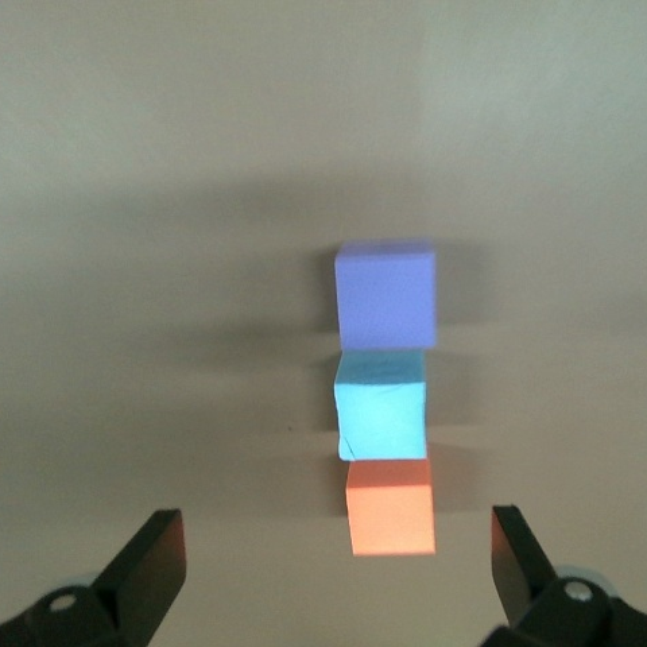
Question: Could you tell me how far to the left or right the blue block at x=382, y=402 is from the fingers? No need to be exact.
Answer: It's 2 cm to the right.

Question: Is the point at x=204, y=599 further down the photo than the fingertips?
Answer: Yes.

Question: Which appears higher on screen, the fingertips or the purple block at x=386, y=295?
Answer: The purple block at x=386, y=295 is higher in the camera image.

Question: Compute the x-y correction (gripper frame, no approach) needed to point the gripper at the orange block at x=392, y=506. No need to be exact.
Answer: Move the gripper 3 cm to the right and 10 cm down.

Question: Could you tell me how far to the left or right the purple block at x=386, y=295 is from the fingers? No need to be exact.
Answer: It's 2 cm to the right.

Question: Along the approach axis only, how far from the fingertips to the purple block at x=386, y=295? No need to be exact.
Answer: About 16 cm along the axis.

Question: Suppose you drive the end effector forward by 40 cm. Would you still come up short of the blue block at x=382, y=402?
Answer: no

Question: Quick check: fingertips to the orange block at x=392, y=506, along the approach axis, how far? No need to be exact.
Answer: Approx. 20 cm.

